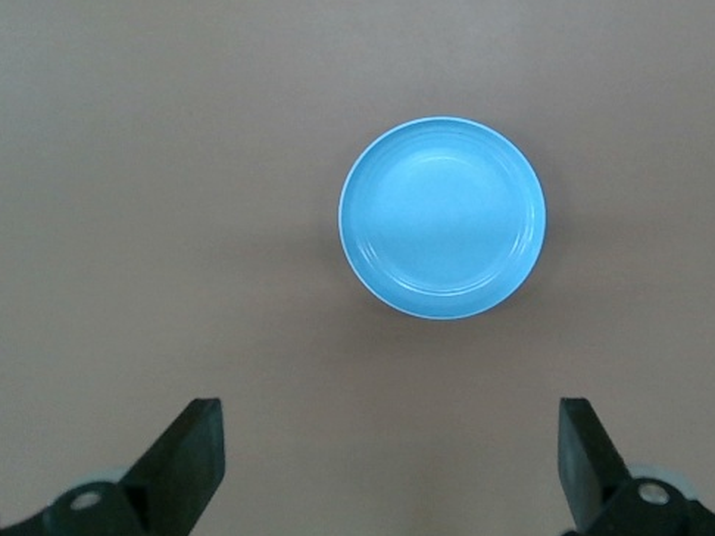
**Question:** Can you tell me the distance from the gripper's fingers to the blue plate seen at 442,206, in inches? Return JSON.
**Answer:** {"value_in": 15.8}

